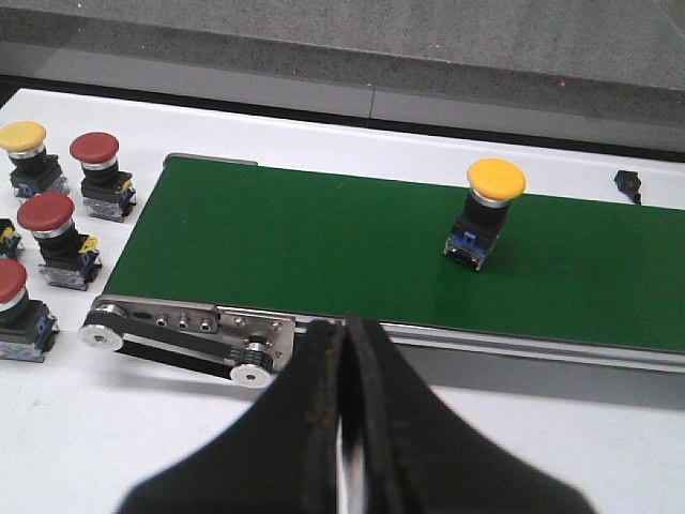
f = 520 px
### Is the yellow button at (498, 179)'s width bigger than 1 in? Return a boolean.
true

